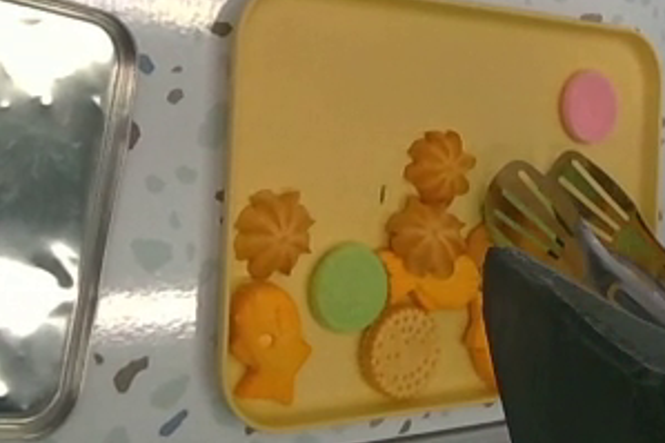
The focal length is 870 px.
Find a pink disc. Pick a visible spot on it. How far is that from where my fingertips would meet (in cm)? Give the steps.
Where the fingertips would meet: pixel (228, 264), depth ≈ 14.8 cm
Pink disc: pixel (590, 101), depth ≈ 52.8 cm
Ahead = object depth - fingertip depth = 52.8 - 14.8 = 38.0 cm
Right of the fingertips ≈ 20.0 cm
Down from the fingertips ≈ -3.6 cm
Distance = √(ahead² + right² + down²) = √(38.0² + 20.0² + (-3.6)²) = 43.1 cm
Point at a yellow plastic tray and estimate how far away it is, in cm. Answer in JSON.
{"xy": [348, 70], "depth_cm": 44.8}
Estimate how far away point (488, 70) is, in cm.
49.5
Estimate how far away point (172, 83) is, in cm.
40.3
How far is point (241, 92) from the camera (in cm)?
41.8
